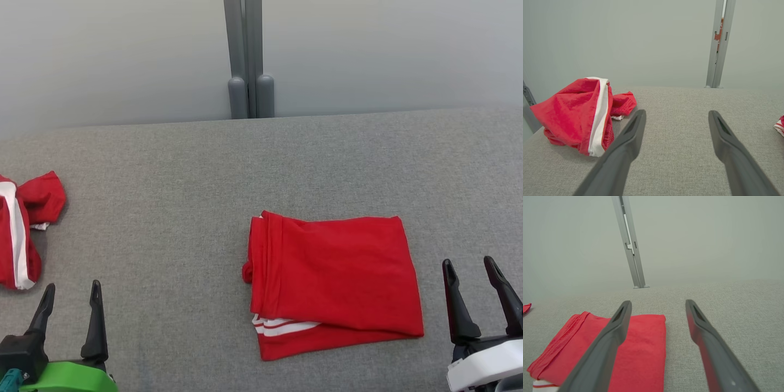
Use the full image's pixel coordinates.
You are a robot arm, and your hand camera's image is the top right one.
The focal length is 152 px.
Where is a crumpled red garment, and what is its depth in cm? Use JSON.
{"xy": [567, 112], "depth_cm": 24.9}
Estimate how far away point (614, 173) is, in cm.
6.5
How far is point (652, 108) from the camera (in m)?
0.35
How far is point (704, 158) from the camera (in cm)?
23.5
